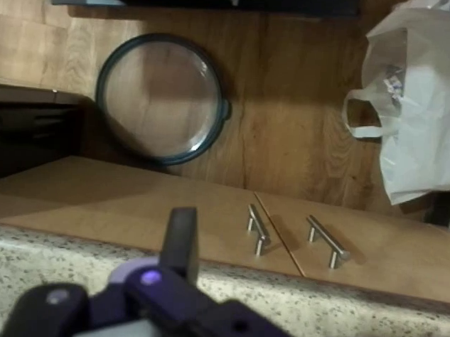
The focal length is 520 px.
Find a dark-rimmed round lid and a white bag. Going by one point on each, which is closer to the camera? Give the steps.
Dark-rimmed round lid: pixel (161, 99), depth ≈ 126.4 cm
White bag: pixel (443, 99), depth ≈ 102.4 cm
Comparison: 102.4 < 126.4
Answer: white bag
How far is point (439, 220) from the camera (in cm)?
131.0
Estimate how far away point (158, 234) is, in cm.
57.4
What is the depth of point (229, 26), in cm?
126.7
